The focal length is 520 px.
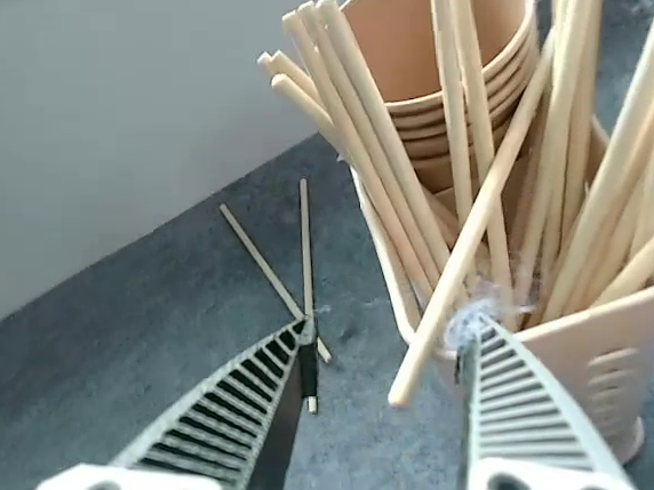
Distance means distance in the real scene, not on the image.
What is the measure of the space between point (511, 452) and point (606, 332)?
0.222ft

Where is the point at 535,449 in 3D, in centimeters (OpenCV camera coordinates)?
(3.4, 3.3, 8.3)

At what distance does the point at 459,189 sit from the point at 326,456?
7.34 inches

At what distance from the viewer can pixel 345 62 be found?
0.144 meters

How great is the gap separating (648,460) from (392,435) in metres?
0.119

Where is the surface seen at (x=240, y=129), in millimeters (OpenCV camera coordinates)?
(-71, -95, 429)

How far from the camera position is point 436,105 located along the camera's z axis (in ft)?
0.495

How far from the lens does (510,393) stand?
0.318 ft

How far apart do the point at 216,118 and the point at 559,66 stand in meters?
0.319

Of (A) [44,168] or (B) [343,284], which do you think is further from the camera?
(A) [44,168]

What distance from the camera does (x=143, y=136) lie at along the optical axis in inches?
16.00

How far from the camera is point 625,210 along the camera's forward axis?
13.5 cm

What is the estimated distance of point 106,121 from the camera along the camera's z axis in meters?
0.391

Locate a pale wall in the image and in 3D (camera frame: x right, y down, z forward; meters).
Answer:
[109,113], at (-0.161, -0.097, 0.387)

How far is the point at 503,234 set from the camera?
162 mm

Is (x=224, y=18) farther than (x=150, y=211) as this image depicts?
No

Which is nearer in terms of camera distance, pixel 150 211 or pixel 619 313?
pixel 619 313

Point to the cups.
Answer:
(428, 45)

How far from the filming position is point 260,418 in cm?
9.8
